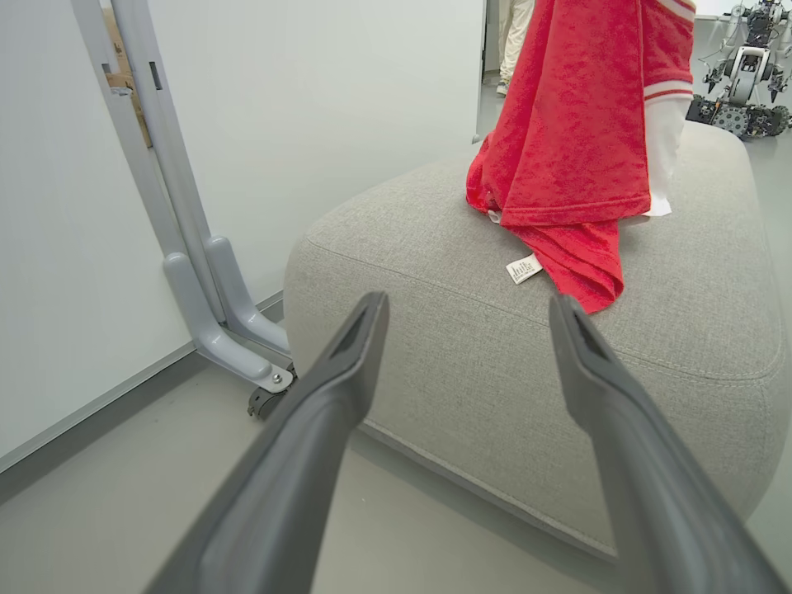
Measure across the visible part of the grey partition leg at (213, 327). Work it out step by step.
Physical span ≈ 25.0 cm
Edge pixels: (163, 271), (271, 391)
Apparent span = √((271 − 163)² + (391 − 271)²) = 161 px
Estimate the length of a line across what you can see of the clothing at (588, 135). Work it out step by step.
Physical span ≈ 16.9 cm
Edge pixels: (504, 102), (673, 170)
Apparent span = √((673 − 504)² + (170 − 102)²) = 182 px
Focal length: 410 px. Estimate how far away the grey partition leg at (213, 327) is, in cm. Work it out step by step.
Distance from the camera = focal length × physical span ÷ apparent span = 410 × 25.0 ÷ 161 = 63.7 cm
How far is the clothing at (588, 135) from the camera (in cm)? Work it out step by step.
Distance from the camera = focal length × physical span ÷ apparent span = 410 × 16.9 ÷ 182 = 38.1 cm
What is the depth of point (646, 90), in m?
0.339
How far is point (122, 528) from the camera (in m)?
0.498
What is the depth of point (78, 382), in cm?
54.8
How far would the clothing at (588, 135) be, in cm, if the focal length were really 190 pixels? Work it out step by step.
Distance from the camera = focal length × physical span ÷ apparent span = 190 × 16.9 ÷ 182 = 17.6 cm
